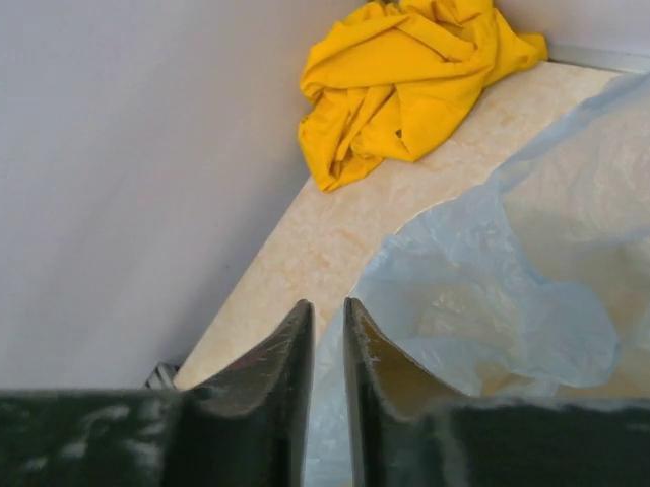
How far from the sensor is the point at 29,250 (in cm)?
58.9

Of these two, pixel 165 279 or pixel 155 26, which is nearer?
pixel 155 26

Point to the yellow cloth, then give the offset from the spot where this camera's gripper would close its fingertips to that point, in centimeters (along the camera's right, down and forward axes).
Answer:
[407, 82], offset (11.2, -24.1, 44.7)

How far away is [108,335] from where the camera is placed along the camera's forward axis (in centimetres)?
70.7

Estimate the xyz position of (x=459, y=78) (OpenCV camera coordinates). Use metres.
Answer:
(0.174, -0.212, 0.559)

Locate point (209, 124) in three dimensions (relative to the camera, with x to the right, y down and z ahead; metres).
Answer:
(-0.167, -0.173, 0.644)

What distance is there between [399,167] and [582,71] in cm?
25.0

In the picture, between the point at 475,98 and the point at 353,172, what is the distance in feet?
0.654

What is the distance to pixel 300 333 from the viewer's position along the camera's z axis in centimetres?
10.9

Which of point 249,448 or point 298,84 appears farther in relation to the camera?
point 298,84

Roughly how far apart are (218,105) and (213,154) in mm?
73

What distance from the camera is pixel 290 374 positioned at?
0.085 m

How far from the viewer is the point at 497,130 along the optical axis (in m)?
0.548

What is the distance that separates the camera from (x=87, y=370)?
0.716 metres

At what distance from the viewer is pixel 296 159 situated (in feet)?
2.445

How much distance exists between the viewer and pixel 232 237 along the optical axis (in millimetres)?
748

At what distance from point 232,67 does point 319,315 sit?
370 millimetres

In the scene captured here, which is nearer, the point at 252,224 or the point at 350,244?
the point at 350,244
